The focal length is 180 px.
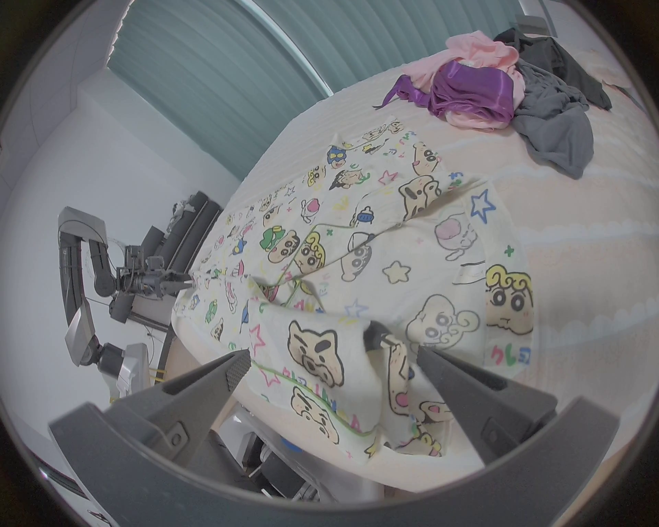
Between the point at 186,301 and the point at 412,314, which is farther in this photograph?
the point at 186,301

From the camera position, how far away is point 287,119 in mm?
1384

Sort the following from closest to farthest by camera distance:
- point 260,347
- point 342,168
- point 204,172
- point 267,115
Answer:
point 260,347 → point 342,168 → point 267,115 → point 204,172

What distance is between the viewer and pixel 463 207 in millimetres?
127

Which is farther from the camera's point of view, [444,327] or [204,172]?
[204,172]

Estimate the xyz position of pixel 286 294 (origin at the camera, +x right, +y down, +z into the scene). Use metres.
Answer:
(-0.046, 0.033, 0.189)

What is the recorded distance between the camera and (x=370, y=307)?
137 mm

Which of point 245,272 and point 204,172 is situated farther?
point 204,172

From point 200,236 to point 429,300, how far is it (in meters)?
2.209

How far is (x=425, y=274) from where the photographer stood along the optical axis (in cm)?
12.8

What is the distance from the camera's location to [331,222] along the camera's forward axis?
212 millimetres

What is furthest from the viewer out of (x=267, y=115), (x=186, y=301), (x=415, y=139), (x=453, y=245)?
(x=267, y=115)

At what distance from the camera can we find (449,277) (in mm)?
116

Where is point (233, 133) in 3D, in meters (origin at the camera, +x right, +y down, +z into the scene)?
(-1.066, -1.469, 1.554)

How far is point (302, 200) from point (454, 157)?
0.229 meters

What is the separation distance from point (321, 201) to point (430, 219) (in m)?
0.162

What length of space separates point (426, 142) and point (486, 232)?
0.176 metres

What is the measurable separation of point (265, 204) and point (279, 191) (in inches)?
1.91

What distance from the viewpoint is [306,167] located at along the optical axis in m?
0.370

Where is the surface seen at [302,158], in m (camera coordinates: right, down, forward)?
(-0.069, -0.279, 0.421)

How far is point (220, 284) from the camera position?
0.949 ft

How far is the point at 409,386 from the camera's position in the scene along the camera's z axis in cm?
8.7

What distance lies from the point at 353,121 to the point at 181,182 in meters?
2.150
